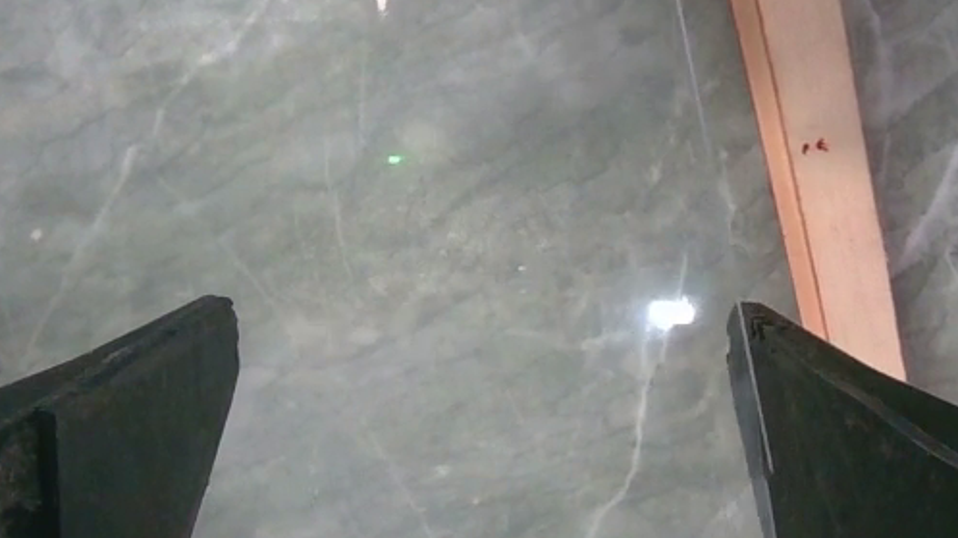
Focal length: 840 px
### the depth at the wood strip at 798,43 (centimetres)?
18.0

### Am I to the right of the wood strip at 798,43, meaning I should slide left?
no

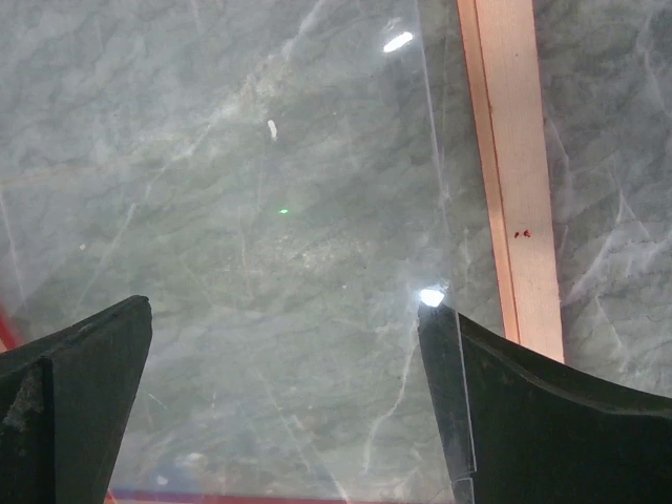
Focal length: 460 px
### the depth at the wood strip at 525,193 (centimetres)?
16.7

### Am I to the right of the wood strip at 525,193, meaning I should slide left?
no

